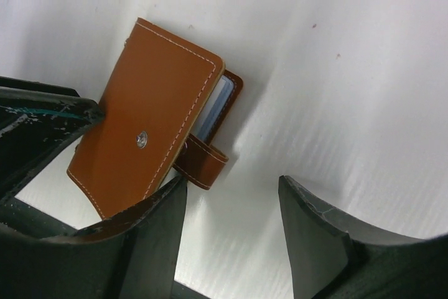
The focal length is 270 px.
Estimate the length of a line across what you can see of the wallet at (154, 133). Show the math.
Physical size: about 7.5 cm
Edges: (101, 108), (223, 166)
Size in pixels = sqrt((223 - 101)^2 + (166 - 108)^2) = 135 px
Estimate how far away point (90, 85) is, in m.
0.171
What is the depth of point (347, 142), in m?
0.142
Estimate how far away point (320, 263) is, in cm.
7.8
